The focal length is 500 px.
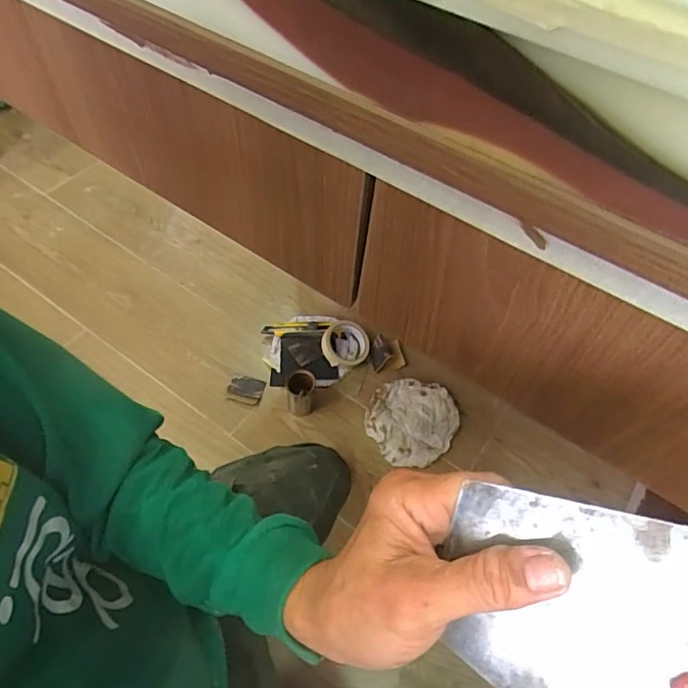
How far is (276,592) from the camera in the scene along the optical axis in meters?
0.253

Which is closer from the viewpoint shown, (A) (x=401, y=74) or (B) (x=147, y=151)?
(A) (x=401, y=74)

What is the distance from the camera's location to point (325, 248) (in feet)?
1.152

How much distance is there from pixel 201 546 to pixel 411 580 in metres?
0.152

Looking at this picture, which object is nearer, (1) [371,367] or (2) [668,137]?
(2) [668,137]

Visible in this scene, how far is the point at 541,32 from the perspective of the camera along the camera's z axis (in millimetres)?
175

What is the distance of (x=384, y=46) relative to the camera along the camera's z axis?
218mm

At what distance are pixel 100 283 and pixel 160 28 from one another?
0.971 metres

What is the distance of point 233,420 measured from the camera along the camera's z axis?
98.9 centimetres

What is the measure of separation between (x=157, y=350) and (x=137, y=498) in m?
0.758

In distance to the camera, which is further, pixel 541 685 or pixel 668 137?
pixel 541 685

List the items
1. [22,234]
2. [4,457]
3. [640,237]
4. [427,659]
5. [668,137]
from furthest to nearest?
[22,234] → [427,659] → [4,457] → [640,237] → [668,137]

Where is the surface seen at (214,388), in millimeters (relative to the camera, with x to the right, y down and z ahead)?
(-261, 89, 1014)

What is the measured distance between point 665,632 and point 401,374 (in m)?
0.868

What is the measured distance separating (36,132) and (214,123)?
4.577 ft

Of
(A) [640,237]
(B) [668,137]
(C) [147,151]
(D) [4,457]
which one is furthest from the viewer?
(C) [147,151]

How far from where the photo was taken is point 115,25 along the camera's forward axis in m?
0.313

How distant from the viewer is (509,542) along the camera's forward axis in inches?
8.30

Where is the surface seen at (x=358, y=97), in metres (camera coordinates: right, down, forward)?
(0.007, -0.119, 0.242)

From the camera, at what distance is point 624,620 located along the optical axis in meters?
0.191

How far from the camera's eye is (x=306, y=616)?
23.8 cm

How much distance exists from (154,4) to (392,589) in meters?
0.324

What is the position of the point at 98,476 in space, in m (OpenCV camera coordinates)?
(-0.163, 0.088, 0.335)
